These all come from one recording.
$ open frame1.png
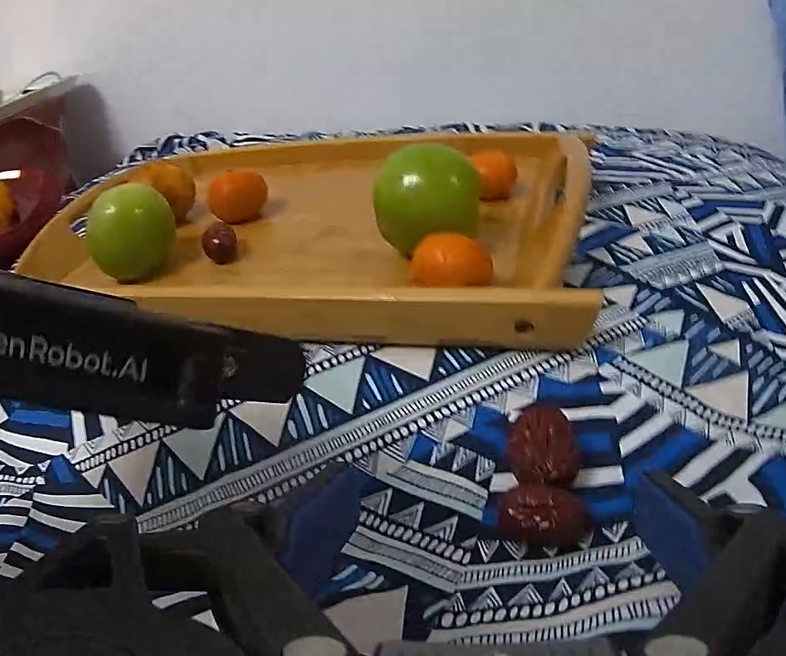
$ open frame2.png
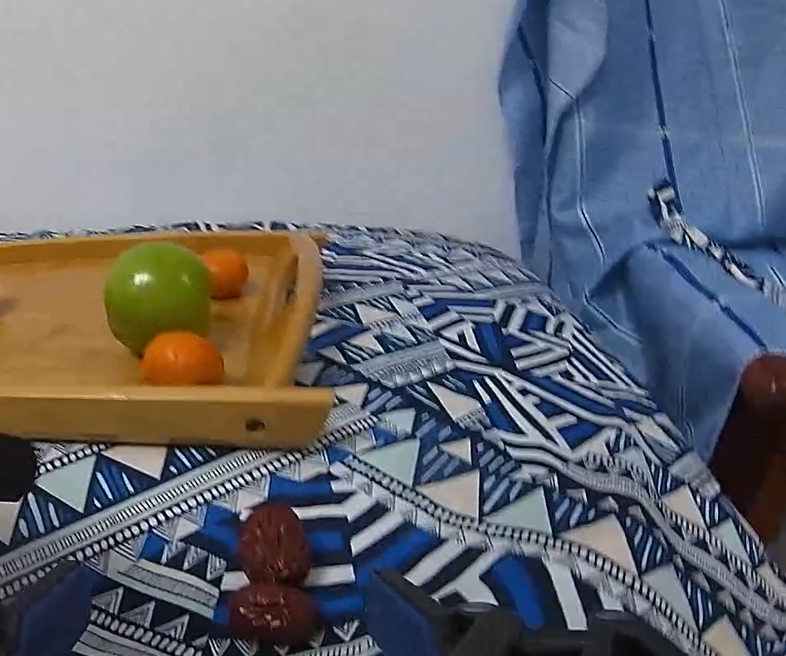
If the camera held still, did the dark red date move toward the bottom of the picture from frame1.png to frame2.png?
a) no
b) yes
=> b)
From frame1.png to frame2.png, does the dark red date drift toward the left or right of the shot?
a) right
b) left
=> b)
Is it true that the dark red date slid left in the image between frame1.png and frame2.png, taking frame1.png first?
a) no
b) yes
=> b)
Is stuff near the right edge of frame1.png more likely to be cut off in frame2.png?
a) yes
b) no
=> b)
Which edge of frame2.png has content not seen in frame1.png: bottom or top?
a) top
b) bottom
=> a)
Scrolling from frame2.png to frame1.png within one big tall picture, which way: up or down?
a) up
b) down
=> b)
